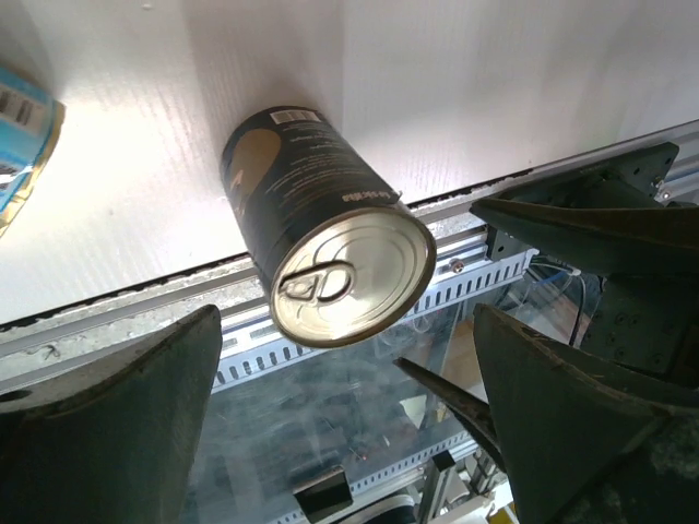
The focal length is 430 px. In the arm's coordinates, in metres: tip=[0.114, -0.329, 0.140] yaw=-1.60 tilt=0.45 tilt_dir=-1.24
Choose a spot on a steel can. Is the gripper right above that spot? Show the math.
Steel can: at (343, 257)
Going straight down, the gripper lands at: (321, 273)
Offset right in the image ~ 0.010 m
Offset up in the image ~ 0.004 m
Image right, in the arm's axes = (cos(yaw), sin(yaw)) = (cos(-1.60), sin(-1.60)) = (-0.029, -1.000)
Image up, in the arm's axes = (-sin(yaw), cos(yaw)) = (1.000, -0.029)
Move = offset right * image right + offset up * image up = 0.010 * (-0.029, -1.000) + 0.004 * (1.000, -0.029) = (0.004, -0.010) m
New position = tip + move = (0.114, -0.329) + (0.004, -0.010) = (0.118, -0.339) m
Distance to move = sqrt(0.004**2 + (-0.010)**2) = 0.011 m
Lined up (within 0.02 m)? 0.011 < 0.02, so yes
